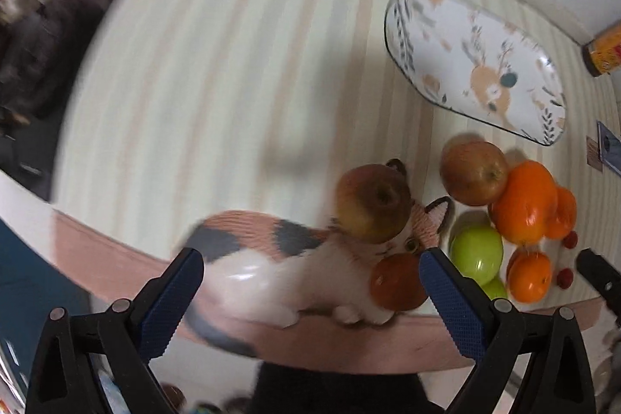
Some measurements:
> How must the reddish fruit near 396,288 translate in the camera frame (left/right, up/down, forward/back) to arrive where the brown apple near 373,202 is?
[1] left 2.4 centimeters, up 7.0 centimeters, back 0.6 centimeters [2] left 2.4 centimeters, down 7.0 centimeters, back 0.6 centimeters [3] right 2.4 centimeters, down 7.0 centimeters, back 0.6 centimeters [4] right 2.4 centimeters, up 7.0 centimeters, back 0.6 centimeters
[1] left 2.4 centimeters, up 7.0 centimeters, back 0.6 centimeters
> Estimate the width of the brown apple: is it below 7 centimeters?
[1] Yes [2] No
[1] Yes
